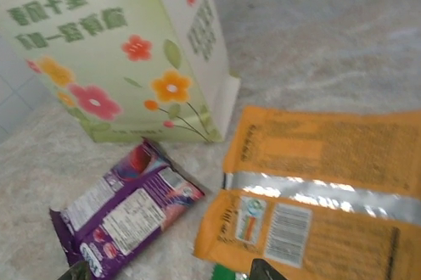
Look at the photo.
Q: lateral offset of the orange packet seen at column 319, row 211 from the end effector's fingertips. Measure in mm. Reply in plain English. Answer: 112 mm right to line up with the orange packet seen at column 319, row 211.
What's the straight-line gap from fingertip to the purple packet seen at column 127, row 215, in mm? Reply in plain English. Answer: Estimated at 268 mm.
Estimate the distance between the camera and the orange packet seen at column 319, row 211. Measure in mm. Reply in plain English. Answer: Its depth is about 245 mm.
